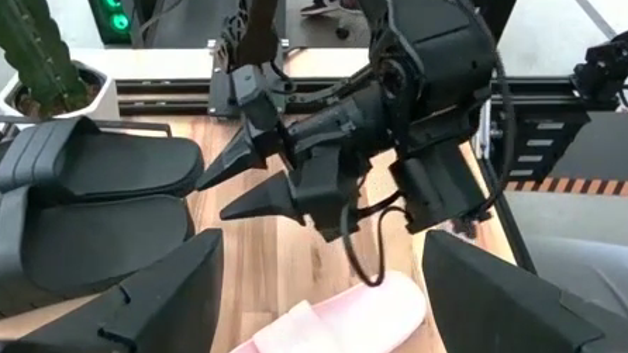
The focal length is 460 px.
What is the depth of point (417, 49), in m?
0.307
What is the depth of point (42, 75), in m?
0.552
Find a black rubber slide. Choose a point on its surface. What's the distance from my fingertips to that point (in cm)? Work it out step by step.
Where the fingertips would meet: at (334, 254), depth ≈ 11.0 cm
Black rubber slide: at (33, 249), depth ≈ 43.5 cm
Forward = object depth − fingertip depth = 43.5 − 11.0 = 32.5 cm
Right of the fingertips ≈ -25.8 cm
Down from the fingertips ≈ 5.3 cm
Distance = √(forward² + right² + down²) = √(32.5² + (-25.8)² + 5.3²) = 41.8 cm
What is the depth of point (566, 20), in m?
2.590
